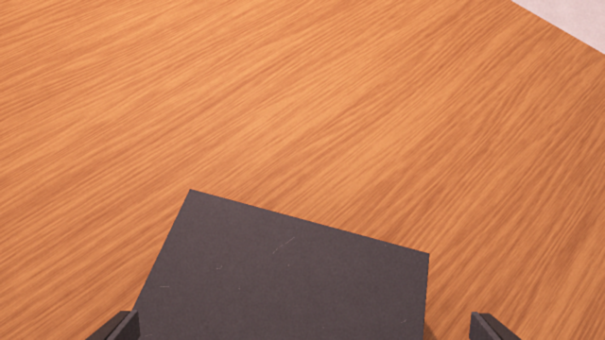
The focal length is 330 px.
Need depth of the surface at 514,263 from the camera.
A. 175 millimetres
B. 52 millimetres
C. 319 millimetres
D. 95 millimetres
C. 319 millimetres

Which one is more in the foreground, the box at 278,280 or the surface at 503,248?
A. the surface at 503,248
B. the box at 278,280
B. the box at 278,280

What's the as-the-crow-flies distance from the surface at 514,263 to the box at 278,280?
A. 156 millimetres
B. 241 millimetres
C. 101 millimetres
B. 241 millimetres

